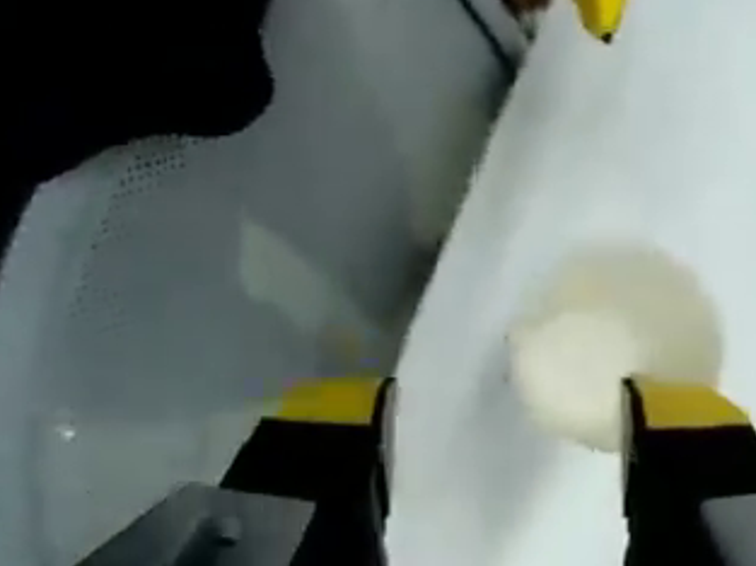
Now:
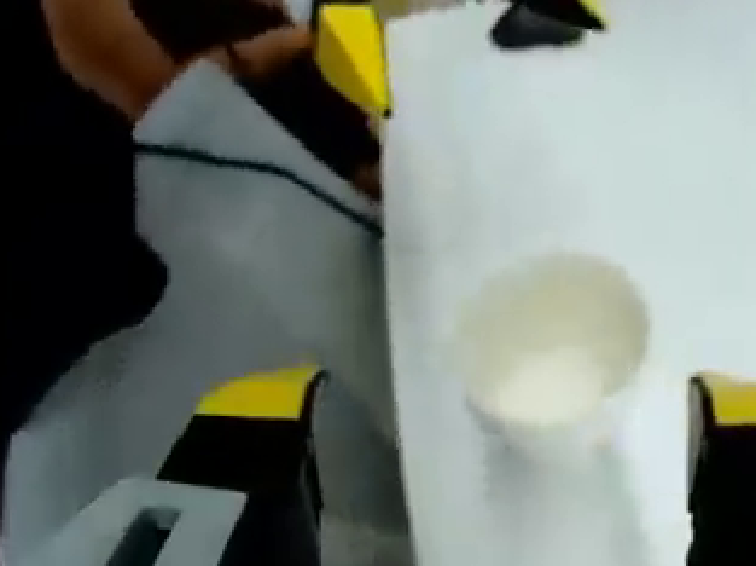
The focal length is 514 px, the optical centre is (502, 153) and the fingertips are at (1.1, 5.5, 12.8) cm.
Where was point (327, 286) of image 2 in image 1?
[437, 110]
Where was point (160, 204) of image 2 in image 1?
out of view
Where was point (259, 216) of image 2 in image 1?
[401, 13]
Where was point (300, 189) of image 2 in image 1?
out of view
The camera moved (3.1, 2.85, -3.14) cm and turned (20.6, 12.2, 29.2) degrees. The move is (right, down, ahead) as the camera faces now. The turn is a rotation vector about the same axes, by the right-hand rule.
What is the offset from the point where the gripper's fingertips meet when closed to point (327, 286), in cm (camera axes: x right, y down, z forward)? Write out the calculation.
Same point in image 1: (437, 110)
Lens distortion: too large to triangulate
Depth ~ 29.9 cm
Right of the camera ~ -10.9 cm
Down from the camera ~ 8.3 cm
From the fingertips = (right, down, depth) - fingertips = (-10.9, 8.3, 29.9) - (1.1, 5.5, 12.8) = (-12.0, 2.8, 17.1) cm
Is that point where the fingertips would close? no
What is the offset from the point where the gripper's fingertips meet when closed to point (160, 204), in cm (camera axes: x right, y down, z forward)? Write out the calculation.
Same point in image 1: out of view, so can't triangulate
Depth ~ 22.1 cm
Right of the camera ~ -17.6 cm
Down from the camera ~ 2.6 cm
From the fingertips = (right, down, depth) - fingertips = (-17.6, 2.6, 22.1) - (1.1, 5.5, 12.8) = (-18.7, -2.9, 9.3) cm
Is that point where the fingertips would close? no
